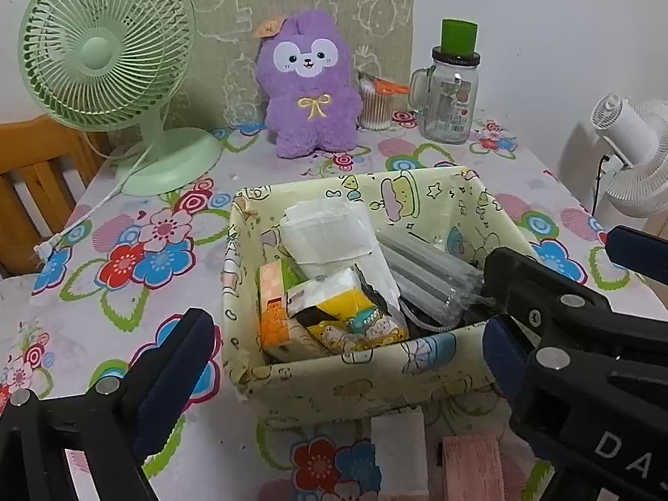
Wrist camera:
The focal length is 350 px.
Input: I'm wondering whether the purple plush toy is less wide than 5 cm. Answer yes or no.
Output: No
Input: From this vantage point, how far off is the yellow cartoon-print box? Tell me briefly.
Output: The yellow cartoon-print box lies at roughly 30.1 cm from the camera.
